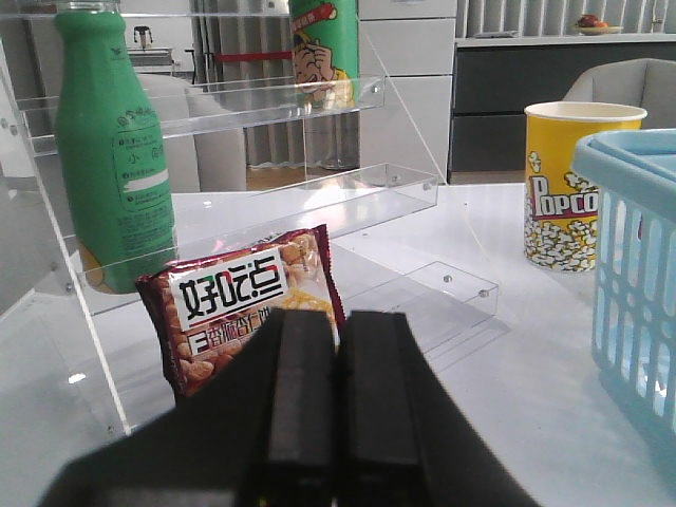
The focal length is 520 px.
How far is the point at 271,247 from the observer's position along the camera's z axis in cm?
36.9

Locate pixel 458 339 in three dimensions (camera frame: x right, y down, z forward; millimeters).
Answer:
(110, 100, 475)

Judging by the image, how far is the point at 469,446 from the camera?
0.07 metres

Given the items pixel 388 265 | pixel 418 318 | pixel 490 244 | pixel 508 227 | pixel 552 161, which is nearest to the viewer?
pixel 418 318

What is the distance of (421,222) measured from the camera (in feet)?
2.52

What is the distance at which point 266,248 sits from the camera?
14.43 inches

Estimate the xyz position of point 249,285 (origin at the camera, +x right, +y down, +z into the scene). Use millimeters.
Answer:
(-61, 38, 354)

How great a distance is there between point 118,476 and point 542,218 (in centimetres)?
58.6

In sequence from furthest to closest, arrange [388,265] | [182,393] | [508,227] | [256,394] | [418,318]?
1. [508,227]
2. [388,265]
3. [418,318]
4. [182,393]
5. [256,394]

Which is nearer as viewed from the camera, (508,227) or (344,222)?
(344,222)

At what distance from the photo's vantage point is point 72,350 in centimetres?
47.6

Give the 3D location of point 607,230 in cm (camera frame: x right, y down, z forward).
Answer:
(19.1, 0.1, 37.1)

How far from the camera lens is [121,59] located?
329 mm

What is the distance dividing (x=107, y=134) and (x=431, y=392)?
0.973 ft

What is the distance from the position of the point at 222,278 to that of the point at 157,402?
0.14 metres

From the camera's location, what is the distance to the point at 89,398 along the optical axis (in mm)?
414

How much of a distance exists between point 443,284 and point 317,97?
0.25 meters

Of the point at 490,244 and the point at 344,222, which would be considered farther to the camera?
the point at 490,244

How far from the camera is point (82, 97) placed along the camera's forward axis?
32.1 cm

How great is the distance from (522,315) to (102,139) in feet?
1.32

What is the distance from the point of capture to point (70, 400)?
16.20 inches

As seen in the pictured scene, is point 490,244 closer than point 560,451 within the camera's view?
No
